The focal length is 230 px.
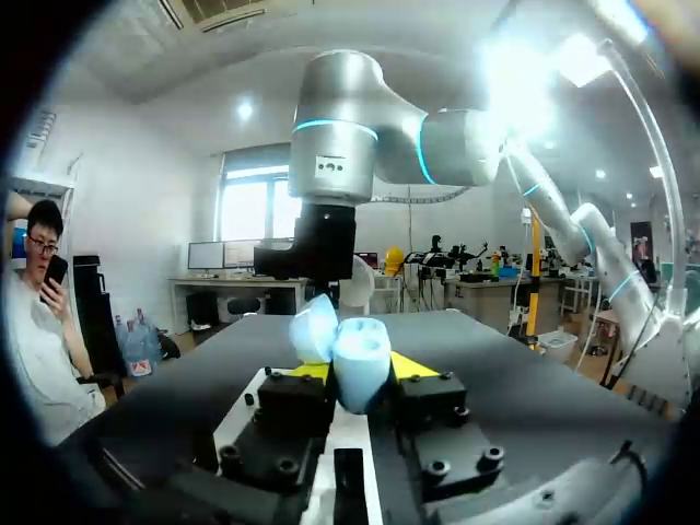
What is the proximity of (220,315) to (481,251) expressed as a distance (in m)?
3.444

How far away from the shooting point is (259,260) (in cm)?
23.5

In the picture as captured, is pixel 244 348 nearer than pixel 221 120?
Yes

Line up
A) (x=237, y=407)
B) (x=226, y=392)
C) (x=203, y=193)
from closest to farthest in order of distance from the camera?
(x=237, y=407)
(x=226, y=392)
(x=203, y=193)

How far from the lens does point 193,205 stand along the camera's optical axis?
2.386m

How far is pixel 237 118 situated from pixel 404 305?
2941 mm

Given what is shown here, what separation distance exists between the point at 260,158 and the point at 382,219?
1878 mm

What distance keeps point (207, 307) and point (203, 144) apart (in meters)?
2.182

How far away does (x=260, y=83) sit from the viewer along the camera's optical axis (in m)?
1.561

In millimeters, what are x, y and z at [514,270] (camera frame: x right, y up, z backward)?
(1443, -30, -1805)

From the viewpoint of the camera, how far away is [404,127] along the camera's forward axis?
21.2 centimetres

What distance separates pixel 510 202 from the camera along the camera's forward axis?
9.043 ft

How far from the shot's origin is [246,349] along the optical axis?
39.7cm

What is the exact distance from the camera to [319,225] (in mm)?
229

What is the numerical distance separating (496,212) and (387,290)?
6.305 ft

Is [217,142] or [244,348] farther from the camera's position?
[217,142]

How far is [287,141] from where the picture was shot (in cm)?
264.7

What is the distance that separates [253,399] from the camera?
0.721 feet

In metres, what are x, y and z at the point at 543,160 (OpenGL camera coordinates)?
(2.486, 1.460, -2.130)

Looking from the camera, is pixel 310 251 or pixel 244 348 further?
pixel 244 348

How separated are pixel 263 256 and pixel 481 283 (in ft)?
4.970

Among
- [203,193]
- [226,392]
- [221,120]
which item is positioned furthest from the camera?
[203,193]

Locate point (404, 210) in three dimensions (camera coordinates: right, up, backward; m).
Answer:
(0.545, 0.708, -2.768)
